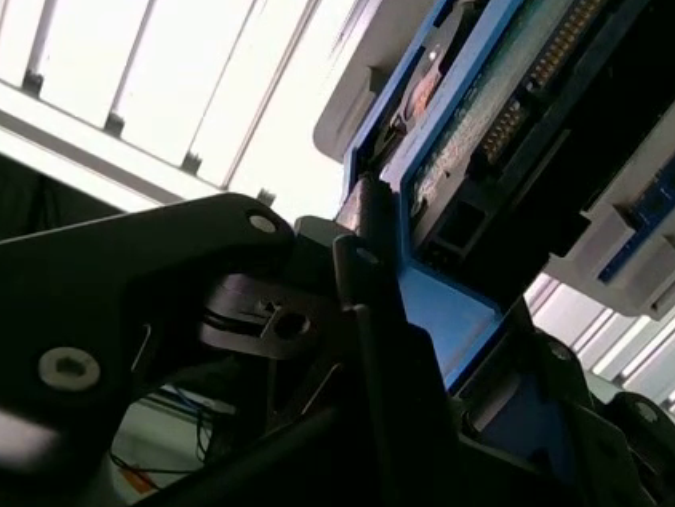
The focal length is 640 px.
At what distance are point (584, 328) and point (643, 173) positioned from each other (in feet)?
0.324

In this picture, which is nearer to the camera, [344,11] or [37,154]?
[344,11]

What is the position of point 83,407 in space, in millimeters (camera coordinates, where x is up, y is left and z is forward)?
(-17, 28, 70)

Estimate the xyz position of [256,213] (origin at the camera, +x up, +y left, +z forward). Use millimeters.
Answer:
(7, 15, 119)

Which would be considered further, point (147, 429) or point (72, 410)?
point (147, 429)

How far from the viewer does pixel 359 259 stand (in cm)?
11.6

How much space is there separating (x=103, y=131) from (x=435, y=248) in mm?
237

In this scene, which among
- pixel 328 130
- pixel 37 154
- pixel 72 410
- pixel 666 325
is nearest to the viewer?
pixel 72 410

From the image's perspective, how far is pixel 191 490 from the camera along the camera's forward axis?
0.069m

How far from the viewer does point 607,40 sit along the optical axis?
0.108 meters

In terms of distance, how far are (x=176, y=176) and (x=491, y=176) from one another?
0.233 m

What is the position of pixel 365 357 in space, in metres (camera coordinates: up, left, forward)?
(-0.015, -0.004, 0.089)

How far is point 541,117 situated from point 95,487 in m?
0.094

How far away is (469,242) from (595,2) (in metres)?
0.049

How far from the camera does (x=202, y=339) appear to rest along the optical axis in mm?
110

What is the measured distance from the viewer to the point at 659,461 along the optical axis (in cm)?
10.7

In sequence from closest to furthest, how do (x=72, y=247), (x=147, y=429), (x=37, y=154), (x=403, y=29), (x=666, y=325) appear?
(x=72, y=247)
(x=403, y=29)
(x=37, y=154)
(x=666, y=325)
(x=147, y=429)

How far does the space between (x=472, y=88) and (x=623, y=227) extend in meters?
0.187

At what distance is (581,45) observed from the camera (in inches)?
4.34

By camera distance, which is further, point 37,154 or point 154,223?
point 37,154

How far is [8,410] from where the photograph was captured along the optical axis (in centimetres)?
6.7

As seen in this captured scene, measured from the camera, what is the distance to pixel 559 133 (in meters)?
0.116

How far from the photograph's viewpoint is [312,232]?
13.0cm
